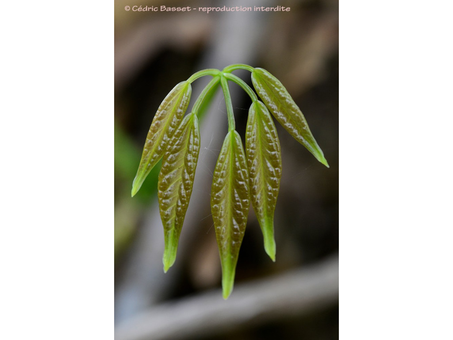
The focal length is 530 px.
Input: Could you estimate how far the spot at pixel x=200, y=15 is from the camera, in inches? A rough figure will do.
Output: 6in
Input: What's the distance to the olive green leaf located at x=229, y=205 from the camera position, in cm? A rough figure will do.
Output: 16cm
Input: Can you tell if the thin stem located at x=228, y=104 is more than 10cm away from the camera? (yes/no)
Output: yes
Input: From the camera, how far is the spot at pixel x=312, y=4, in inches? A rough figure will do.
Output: 6in
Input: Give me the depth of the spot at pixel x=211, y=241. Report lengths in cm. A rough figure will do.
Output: 16cm
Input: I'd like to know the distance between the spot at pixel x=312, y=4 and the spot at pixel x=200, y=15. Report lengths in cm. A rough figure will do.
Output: 3cm
